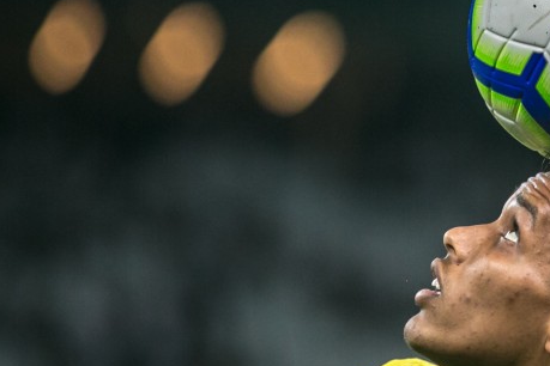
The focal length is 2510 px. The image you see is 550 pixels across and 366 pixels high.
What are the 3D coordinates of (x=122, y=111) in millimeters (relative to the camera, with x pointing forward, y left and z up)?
(22575, 1365, 640)

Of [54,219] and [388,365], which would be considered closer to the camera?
[388,365]

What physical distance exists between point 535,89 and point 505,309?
0.57m

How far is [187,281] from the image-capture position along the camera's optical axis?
67.3ft

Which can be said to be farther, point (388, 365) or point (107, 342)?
point (107, 342)

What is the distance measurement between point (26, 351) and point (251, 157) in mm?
3712

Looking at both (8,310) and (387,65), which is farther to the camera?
(387,65)

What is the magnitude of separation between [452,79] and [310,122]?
1.47 meters

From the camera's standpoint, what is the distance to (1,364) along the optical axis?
1940 centimetres

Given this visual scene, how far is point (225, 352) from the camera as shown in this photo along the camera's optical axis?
19870 mm

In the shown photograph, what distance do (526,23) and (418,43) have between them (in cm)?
1669

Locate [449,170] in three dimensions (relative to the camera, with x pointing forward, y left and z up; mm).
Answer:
(23114, -1615, 116)

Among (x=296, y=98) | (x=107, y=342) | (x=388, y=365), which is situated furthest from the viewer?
(x=296, y=98)

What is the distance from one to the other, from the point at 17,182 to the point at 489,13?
15.4 metres

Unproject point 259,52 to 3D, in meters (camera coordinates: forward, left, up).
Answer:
(23.03, 0.14, 1.20)

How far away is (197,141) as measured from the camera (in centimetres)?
2260

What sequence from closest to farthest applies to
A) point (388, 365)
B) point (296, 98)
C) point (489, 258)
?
point (489, 258) → point (388, 365) → point (296, 98)

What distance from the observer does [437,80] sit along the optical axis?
23585 millimetres

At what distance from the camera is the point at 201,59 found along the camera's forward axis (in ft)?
75.7

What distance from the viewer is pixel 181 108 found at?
23.0m

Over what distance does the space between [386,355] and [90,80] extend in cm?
411

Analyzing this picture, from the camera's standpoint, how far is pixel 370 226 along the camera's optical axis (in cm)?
2239

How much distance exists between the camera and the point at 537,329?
5410mm
